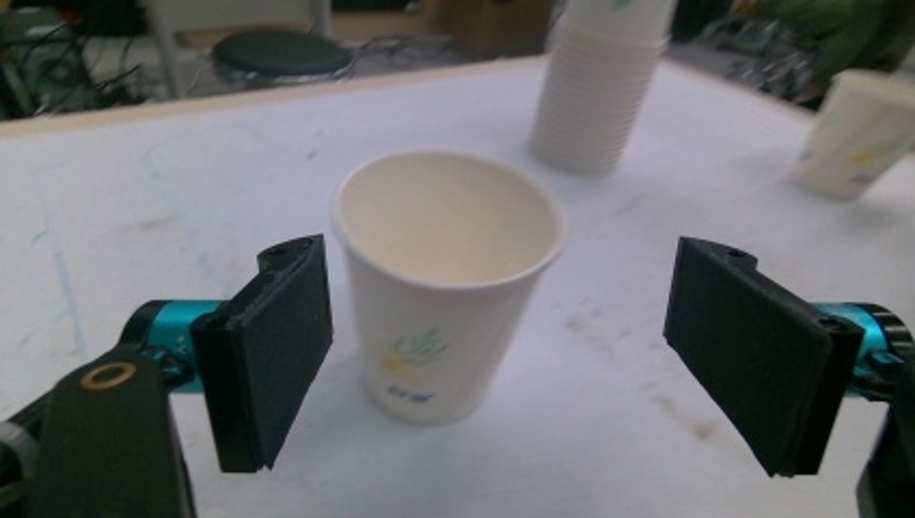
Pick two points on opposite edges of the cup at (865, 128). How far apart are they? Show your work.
Real span ≈ 9.9 cm
Edge pixels: (839, 197), (886, 74)
Span in pixels = √((886 − 839)² + (197 − 74)²) = 132 px
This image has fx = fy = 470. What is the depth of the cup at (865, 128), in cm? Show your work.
Distance = focal length × real span ÷ span in pixels = 470 × 9.9 ÷ 132 = 35.2 cm
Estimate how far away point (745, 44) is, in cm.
326.1
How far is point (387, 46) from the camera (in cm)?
254.6
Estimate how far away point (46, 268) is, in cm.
20.9
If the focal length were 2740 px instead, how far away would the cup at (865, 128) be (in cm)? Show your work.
Distance = focal length × real span ÷ span in pixels = 2740 × 9.9 ÷ 132 = 205.5 cm
